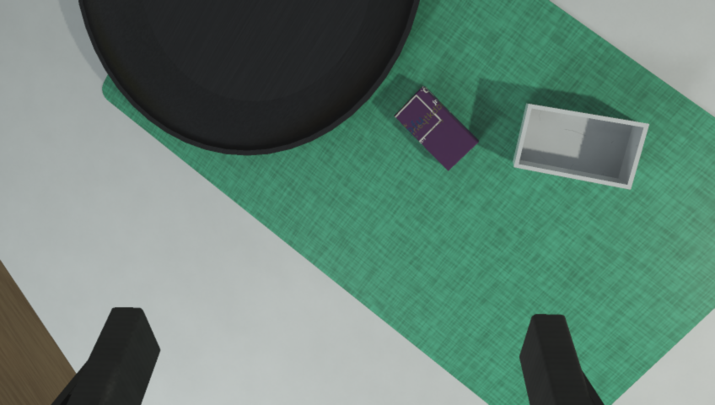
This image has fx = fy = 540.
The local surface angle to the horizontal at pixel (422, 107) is 0 deg.
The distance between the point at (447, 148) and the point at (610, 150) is 3.9 in.
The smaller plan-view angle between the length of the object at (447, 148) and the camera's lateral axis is 44 deg.
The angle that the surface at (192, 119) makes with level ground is 32 deg.
